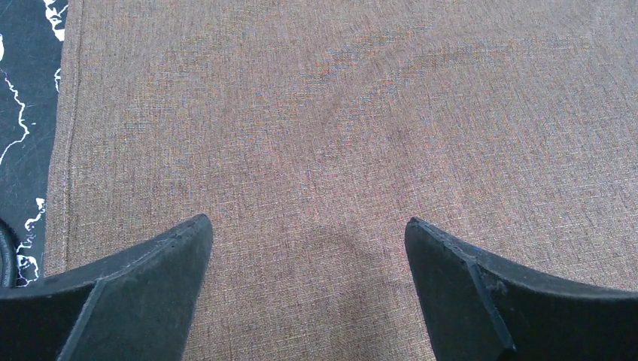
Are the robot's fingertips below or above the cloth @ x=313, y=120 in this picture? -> below
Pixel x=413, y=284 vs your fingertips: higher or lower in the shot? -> lower
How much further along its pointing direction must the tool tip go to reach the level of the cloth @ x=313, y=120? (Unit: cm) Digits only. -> 8.5
